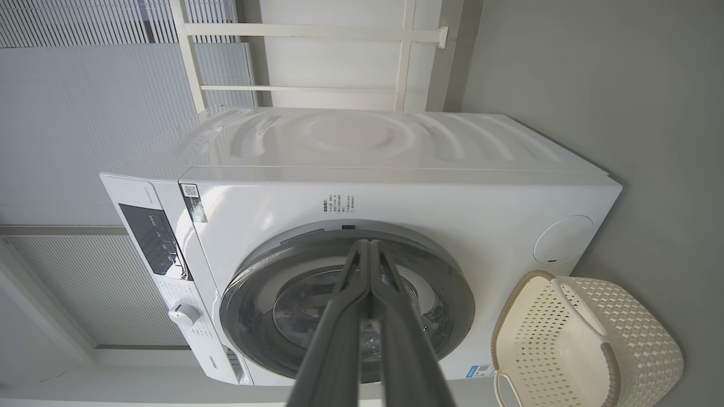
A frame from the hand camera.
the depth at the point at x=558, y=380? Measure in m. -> I'd estimate 0.52 m.
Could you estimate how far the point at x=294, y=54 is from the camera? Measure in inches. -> It's roughly 38 in from the lens.
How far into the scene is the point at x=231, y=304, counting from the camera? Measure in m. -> That's 0.43 m.
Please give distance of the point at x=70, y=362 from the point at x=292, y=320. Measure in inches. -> approx 79 in
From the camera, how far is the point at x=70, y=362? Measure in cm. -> It's 151 cm away.
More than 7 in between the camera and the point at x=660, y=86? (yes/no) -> yes
